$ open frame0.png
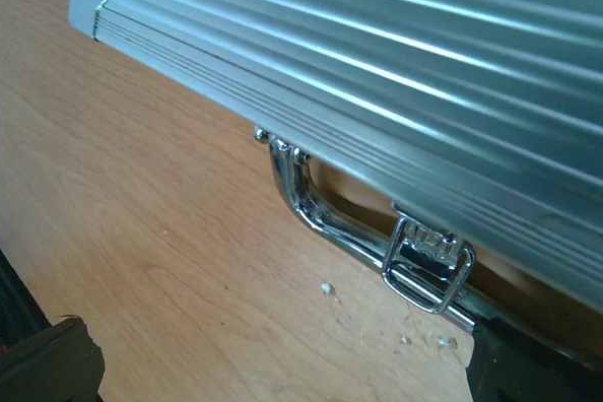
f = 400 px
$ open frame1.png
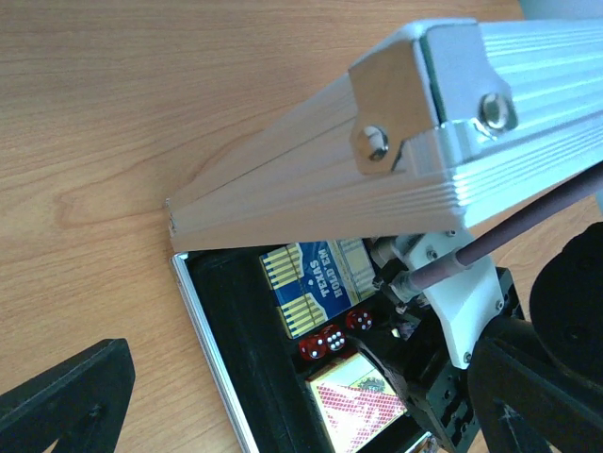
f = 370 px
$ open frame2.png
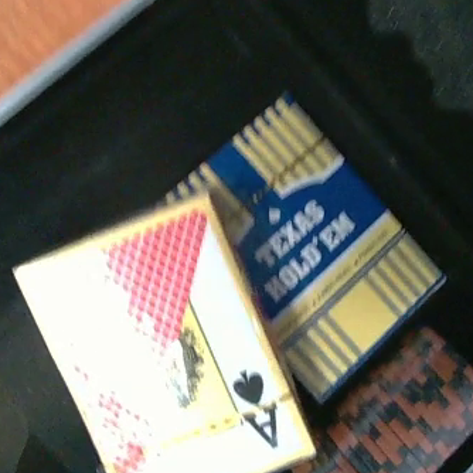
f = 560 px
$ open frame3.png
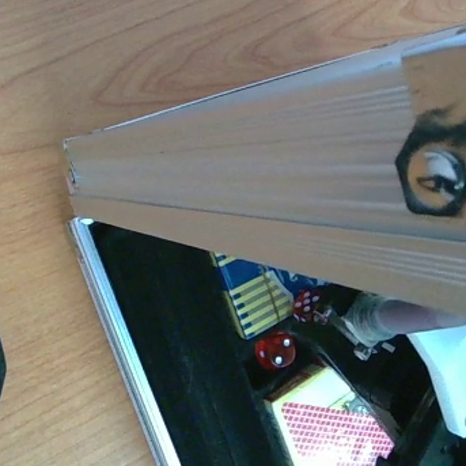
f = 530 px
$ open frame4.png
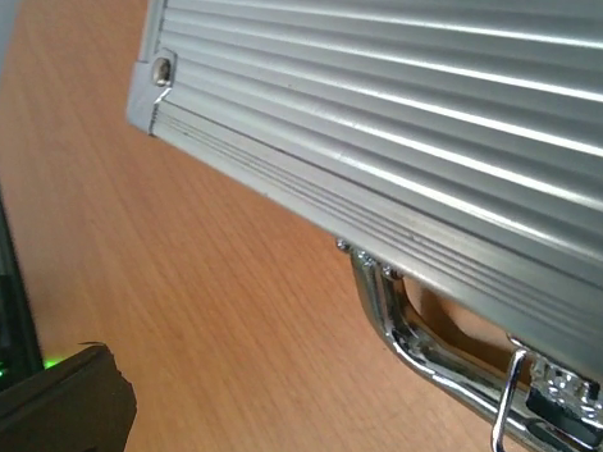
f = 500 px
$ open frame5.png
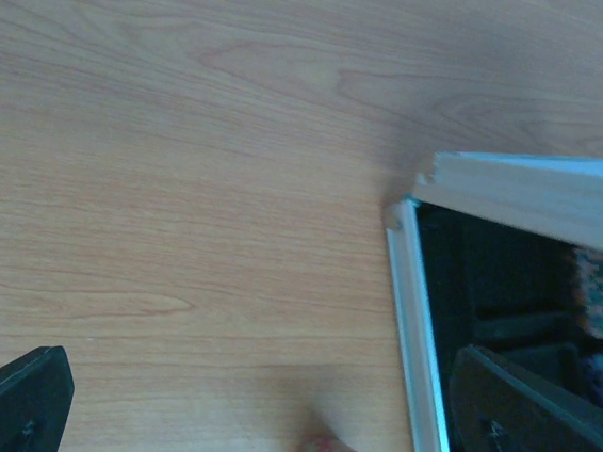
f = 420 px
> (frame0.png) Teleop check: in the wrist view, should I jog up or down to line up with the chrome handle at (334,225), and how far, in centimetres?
up by 0.9
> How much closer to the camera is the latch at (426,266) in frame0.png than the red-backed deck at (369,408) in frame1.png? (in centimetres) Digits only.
17.7
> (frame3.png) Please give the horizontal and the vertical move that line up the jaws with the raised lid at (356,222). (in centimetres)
right by 1.5 and up by 3.3
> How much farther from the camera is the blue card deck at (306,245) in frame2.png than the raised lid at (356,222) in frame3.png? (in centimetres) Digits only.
12.6
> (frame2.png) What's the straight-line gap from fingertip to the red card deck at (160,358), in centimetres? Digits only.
8.1
